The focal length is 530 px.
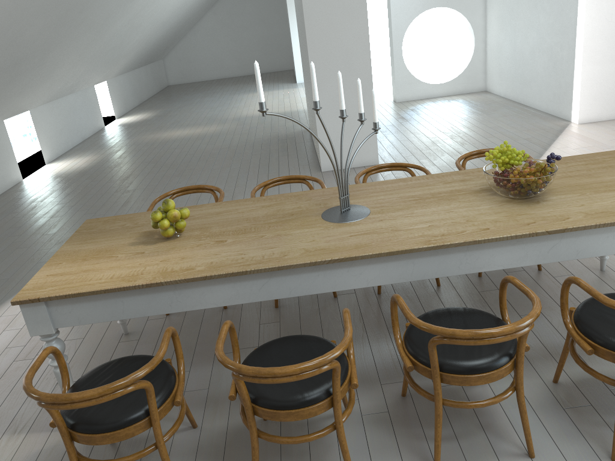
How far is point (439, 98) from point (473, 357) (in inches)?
339

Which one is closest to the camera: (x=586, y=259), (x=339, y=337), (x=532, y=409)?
(x=532, y=409)

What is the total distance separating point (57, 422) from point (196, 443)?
0.73m

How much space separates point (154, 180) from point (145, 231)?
4.22 m

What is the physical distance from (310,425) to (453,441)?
0.66 m

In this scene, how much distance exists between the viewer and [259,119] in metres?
10.3

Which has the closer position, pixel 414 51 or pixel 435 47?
pixel 414 51

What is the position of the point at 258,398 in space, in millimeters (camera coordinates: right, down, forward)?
(-188, 710, 2048)

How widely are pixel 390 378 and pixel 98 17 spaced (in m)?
6.78

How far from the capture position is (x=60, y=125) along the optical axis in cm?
955

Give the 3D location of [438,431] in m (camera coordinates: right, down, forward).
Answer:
(0.53, 0.87, 2.15)

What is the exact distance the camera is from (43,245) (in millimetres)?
5267

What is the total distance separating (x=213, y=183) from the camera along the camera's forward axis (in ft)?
21.5

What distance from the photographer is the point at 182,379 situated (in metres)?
2.27

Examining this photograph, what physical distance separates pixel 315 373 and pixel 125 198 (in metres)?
5.18

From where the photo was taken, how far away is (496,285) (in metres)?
3.53

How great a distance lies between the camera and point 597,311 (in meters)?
2.29

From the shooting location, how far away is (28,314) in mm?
2417

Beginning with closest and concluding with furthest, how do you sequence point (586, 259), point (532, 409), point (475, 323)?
point (475, 323) → point (532, 409) → point (586, 259)

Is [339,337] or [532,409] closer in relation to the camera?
[532,409]

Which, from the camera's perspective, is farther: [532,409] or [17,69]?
[17,69]

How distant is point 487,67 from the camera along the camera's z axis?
10.0m

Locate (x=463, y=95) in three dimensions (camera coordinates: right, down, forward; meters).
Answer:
(2.95, -2.24, 10.05)
